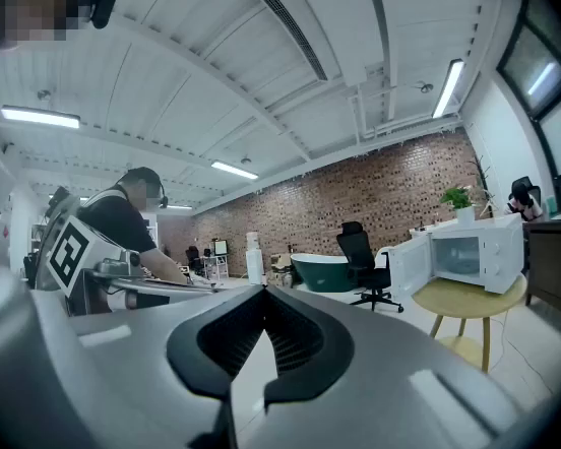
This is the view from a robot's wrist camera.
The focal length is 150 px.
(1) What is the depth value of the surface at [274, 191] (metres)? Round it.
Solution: 3.9
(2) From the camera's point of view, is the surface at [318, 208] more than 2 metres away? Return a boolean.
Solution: true
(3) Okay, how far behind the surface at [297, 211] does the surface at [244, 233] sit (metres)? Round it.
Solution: 0.9
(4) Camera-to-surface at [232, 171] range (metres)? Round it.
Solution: 2.8
